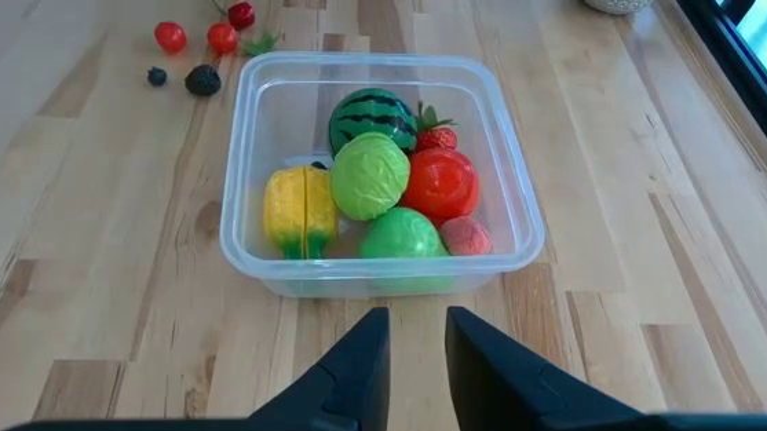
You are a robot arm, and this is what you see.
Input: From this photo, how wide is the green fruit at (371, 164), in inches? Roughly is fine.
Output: Around 2 inches.
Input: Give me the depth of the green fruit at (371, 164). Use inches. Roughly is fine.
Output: Around 10 inches.
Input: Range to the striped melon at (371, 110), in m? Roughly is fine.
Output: Around 0.30 meters.
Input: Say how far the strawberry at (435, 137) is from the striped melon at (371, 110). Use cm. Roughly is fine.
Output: Around 5 centimeters.
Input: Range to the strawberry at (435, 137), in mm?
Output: Around 321 millimeters.
